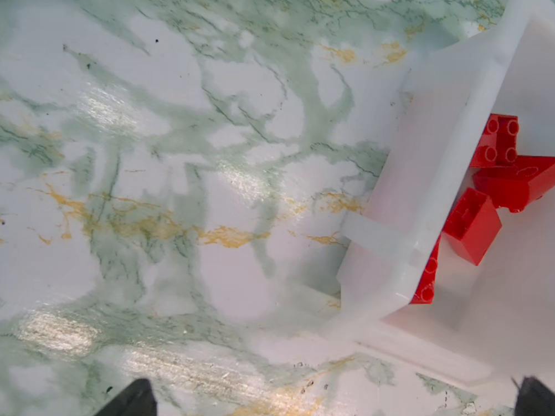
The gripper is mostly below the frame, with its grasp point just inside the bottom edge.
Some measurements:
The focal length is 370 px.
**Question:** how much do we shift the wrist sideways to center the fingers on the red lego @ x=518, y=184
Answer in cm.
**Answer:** Right 11.1 cm

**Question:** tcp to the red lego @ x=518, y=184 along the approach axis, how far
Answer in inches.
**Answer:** 5.2 in

